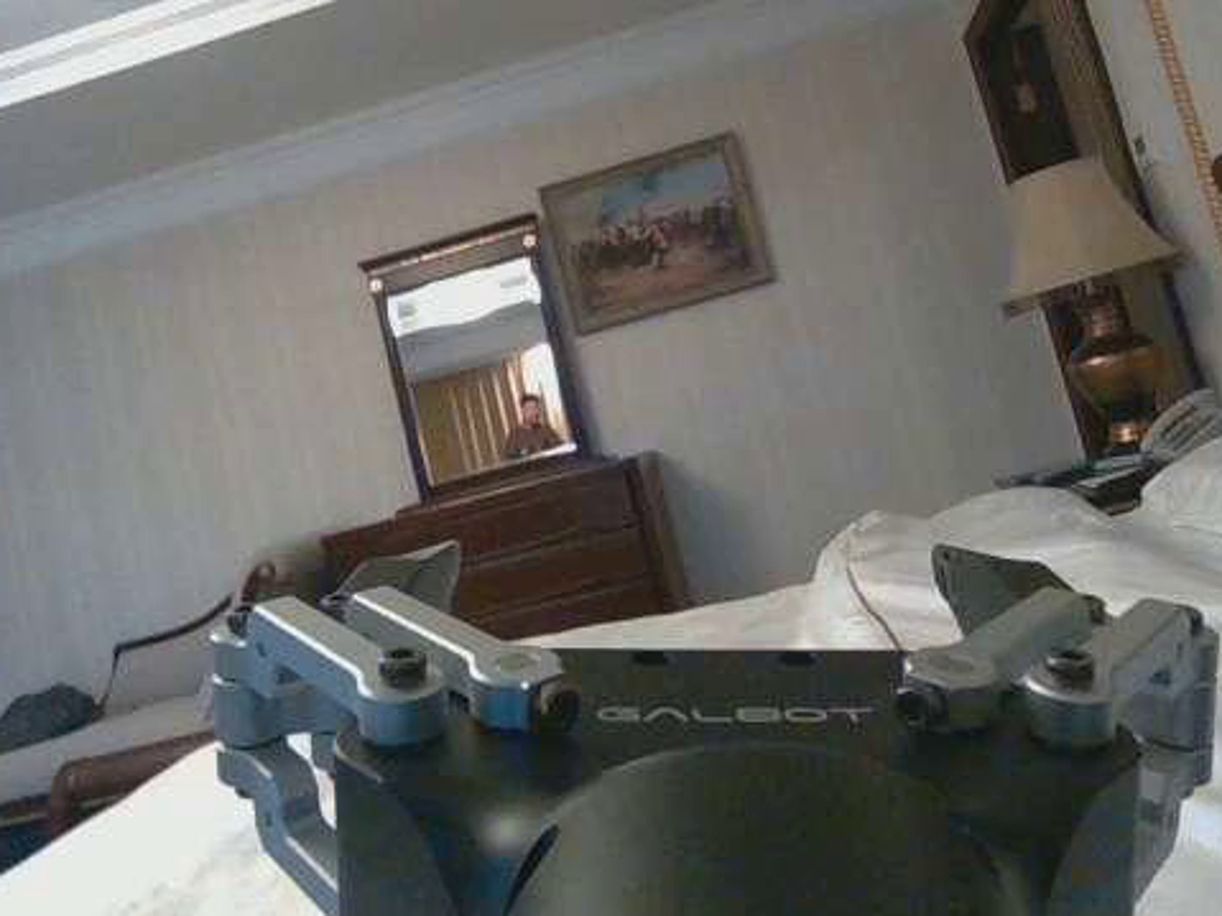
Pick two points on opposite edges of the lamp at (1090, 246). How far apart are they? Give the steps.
Real size ≈ 57.8 cm
Edges: (1087, 398), (1093, 159)
Size in pixels = √((1093 - 1087)² + (398 - 159)²) = 239 px
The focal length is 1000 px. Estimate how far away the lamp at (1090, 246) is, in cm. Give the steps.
Depth = focal length · real size / size in pixels = 1000 · 57.8 / 239 = 241.8 cm
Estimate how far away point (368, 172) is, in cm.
399.5
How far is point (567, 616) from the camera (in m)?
3.30
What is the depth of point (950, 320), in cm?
368.0
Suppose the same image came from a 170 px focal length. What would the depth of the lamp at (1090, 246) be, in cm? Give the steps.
Depth = focal length · real size / size in pixels = 170 · 57.8 / 239 = 41.1 cm
